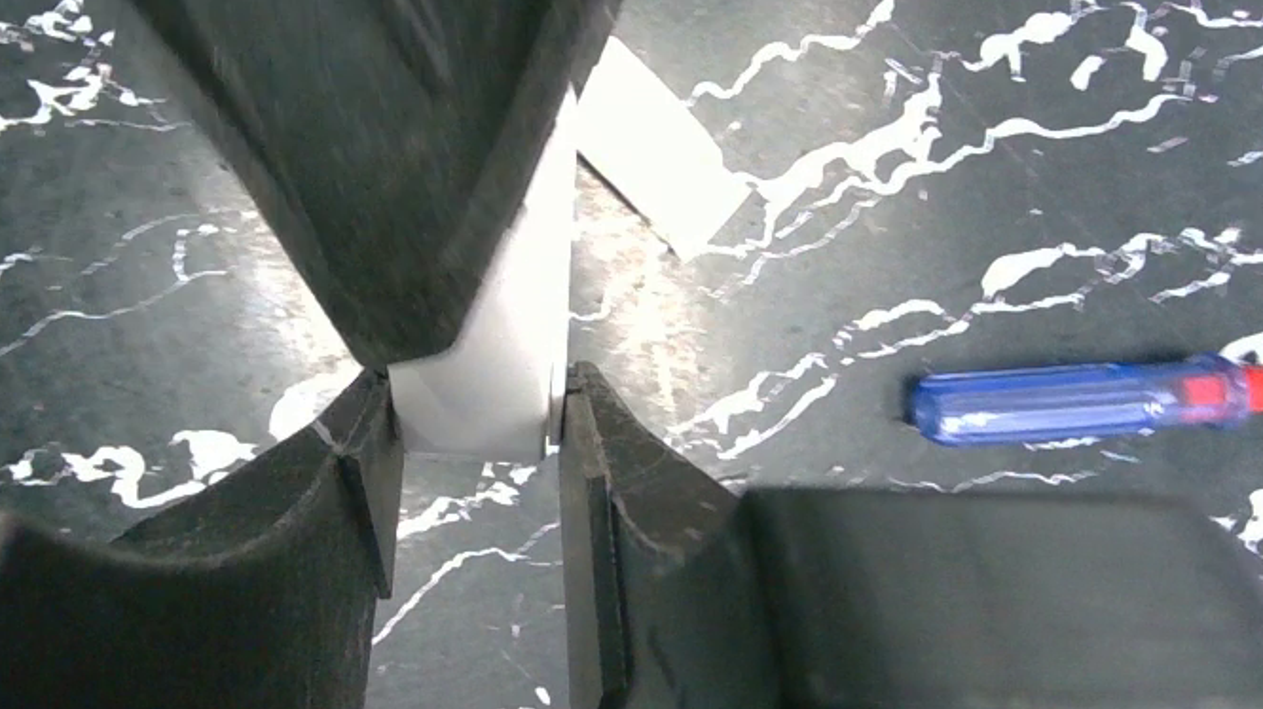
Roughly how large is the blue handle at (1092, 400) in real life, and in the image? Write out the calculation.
True size ≈ 10.0 cm
Edges: (913, 413), (1246, 389)
Size in pixels = √((1246 − 913)² + (413 − 389)²) = 334 px
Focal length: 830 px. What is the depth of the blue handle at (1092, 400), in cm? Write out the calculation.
Distance = focal length × true size / size in pixels = 830 × 10.0 / 334 = 24.9 cm
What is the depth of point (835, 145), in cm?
25.4
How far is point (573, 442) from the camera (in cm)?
11.0
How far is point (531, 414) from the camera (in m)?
0.115
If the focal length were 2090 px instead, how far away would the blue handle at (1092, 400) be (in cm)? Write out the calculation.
Distance = focal length × true size / size in pixels = 2090 × 10.0 / 334 = 62.6 cm
